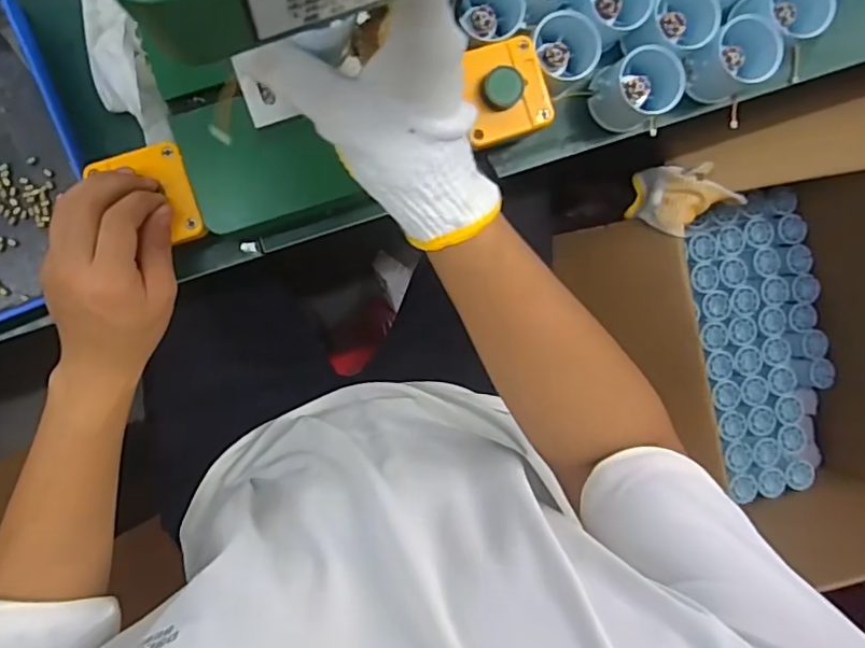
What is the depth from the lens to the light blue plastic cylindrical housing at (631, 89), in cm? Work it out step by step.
Opposite edges: (591, 117), (681, 61)
True span across the line of sight ≈ 8.2 cm
Apparent span = √((681 − 591)² + (117 − 61)²) = 106 px
Focal length ≈ 600 px
Depth = focal length × true span / apparent span = 600 × 8.2 / 106 = 46.4 cm
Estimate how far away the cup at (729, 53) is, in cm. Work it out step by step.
Opposite edges: (686, 86), (784, 39)
True span across the line of sight ≈ 8.6 cm
Apparent span = √((784 − 686)² + (86 − 39)²) = 109 px
Depth = focal length × true span / apparent span = 600 × 8.6 / 109 = 47.3 cm
